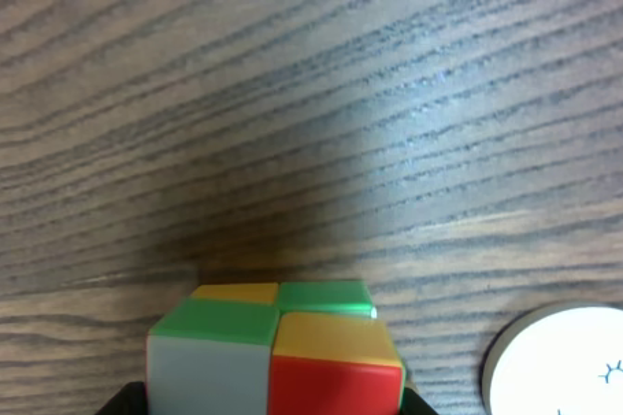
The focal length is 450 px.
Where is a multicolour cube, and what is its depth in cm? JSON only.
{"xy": [275, 371], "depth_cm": 8.2}
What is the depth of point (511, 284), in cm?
12.5
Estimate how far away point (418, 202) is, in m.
0.124
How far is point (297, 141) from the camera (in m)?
0.125
